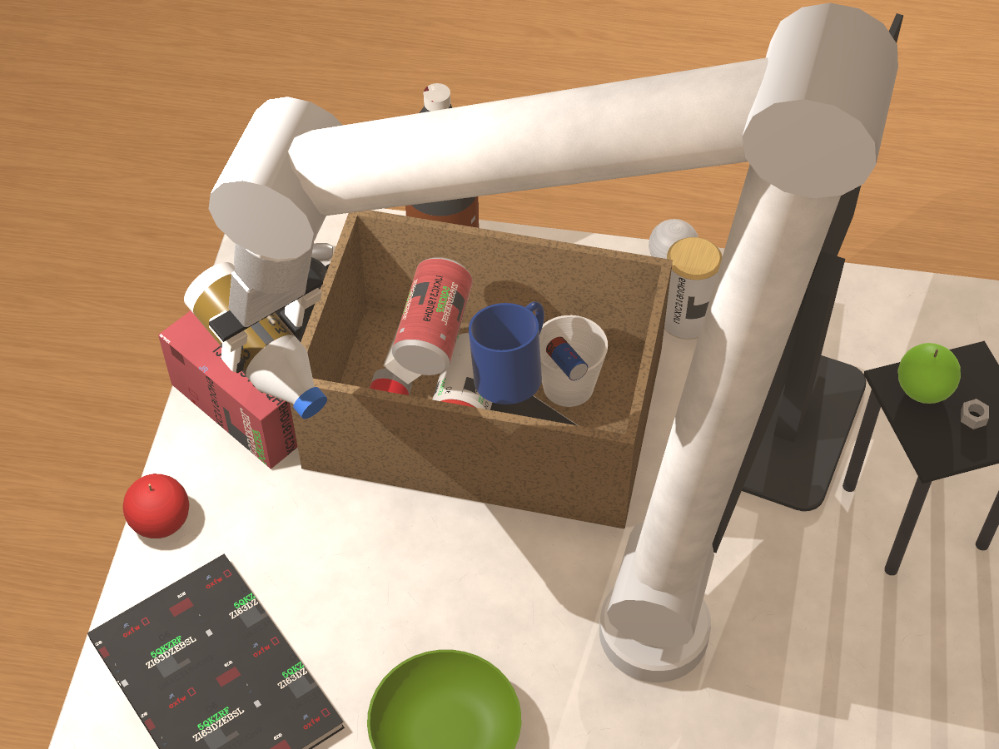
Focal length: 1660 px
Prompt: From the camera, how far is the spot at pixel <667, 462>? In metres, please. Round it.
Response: 1.5 m.

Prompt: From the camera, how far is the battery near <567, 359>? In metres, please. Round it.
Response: 1.9 m.

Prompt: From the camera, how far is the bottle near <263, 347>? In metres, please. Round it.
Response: 1.5 m.

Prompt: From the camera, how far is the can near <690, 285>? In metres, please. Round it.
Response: 2.0 m.

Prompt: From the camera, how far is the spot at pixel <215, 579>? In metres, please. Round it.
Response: 1.8 m.

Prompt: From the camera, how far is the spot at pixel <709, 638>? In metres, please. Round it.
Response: 1.8 m.

